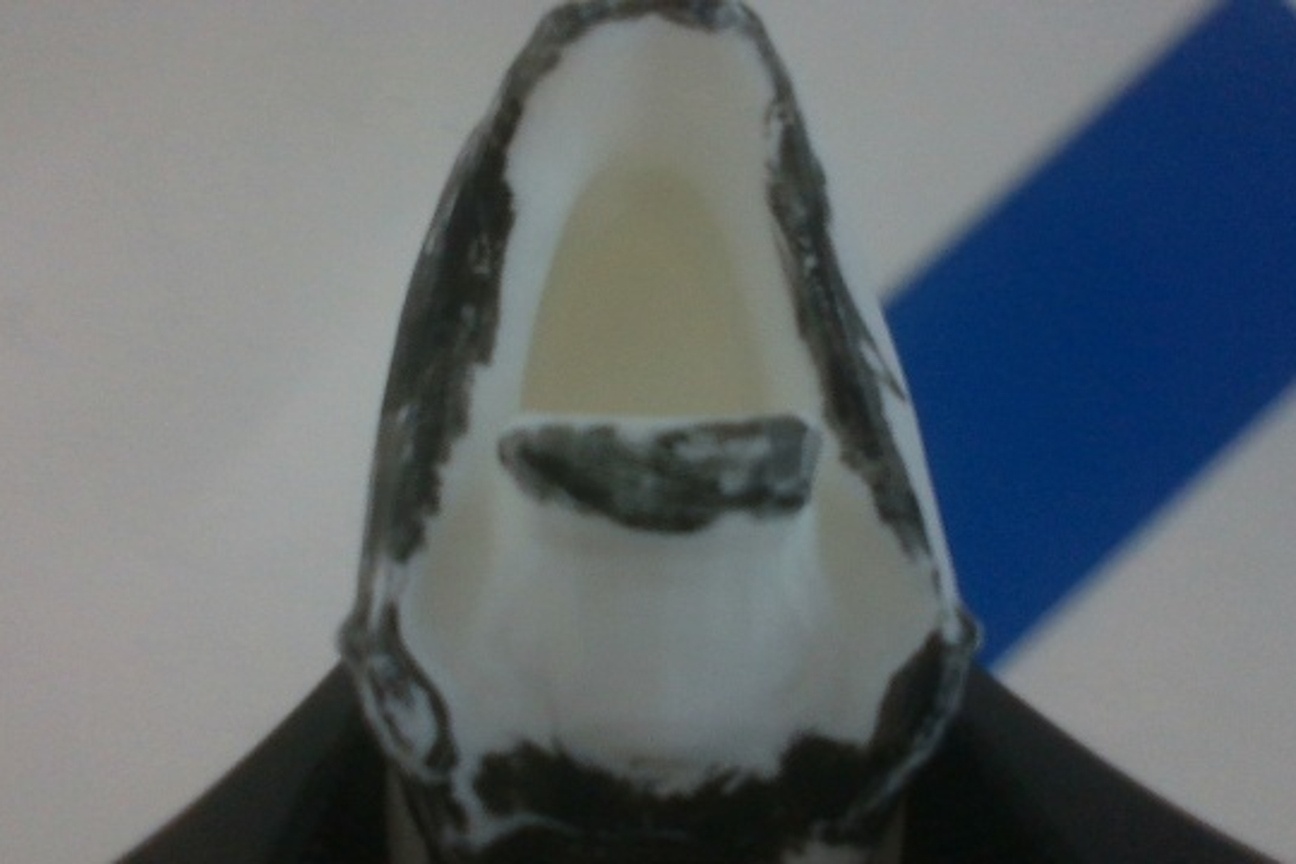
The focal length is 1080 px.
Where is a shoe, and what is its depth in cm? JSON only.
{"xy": [658, 577], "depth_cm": 9.3}
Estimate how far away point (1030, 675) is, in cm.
30.1
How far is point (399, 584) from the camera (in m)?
0.103
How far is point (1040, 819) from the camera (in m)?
0.078
